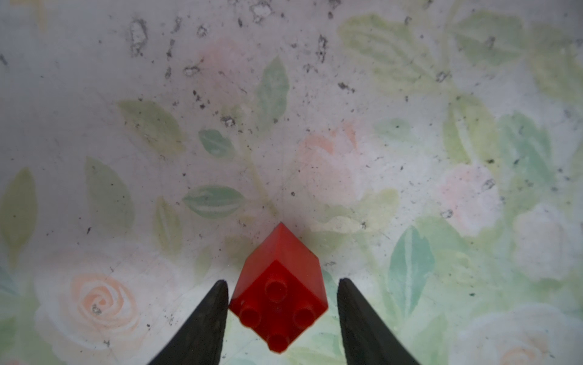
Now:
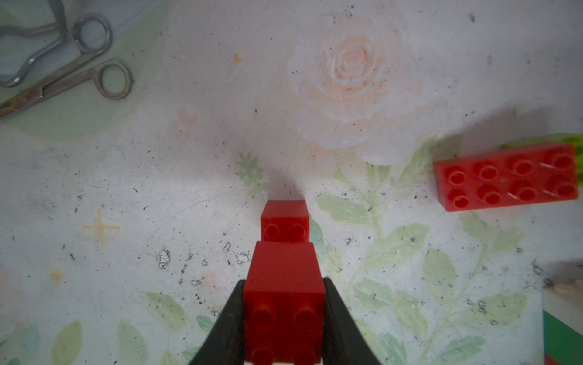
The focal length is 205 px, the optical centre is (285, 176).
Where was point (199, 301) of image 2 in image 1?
[201, 104]
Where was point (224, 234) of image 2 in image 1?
out of view
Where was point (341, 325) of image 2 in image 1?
on the gripper
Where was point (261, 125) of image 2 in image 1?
out of view
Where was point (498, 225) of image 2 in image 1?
out of view
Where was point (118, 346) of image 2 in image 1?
[89, 202]
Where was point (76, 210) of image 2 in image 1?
out of view
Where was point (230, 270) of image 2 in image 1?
[243, 38]
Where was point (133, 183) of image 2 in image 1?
out of view
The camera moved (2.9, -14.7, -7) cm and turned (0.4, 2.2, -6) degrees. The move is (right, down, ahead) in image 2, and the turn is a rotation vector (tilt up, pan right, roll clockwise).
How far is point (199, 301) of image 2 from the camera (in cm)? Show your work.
Match in image 1: (201, 104)
Lens distortion: small, but non-square pixels can throw off triangulation
Depth by eye ≈ 18.4 cm
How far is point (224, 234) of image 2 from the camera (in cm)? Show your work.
Match in image 1: out of view, so can't triangulate
Depth by eye ≈ 17.5 cm
